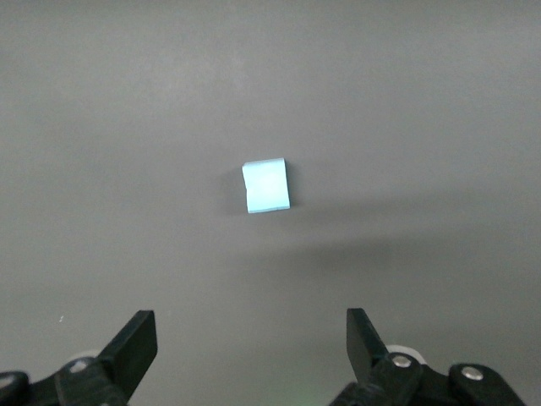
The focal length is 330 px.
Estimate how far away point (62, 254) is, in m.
0.530
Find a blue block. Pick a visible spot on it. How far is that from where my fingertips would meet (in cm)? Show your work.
Where the fingertips would meet: pixel (252, 330), depth ≈ 16.4 cm
Blue block: pixel (266, 185), depth ≈ 44.6 cm
Ahead = object depth - fingertip depth = 44.6 - 16.4 = 28.2 cm
Right of the fingertips ≈ 0.2 cm
Down from the fingertips ≈ -9.1 cm
Total distance = √(ahead² + right² + down²) = √(28.2² + 0.2² + (-9.1)²) = 29.6 cm
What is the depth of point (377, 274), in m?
0.536
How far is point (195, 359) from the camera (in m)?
0.574
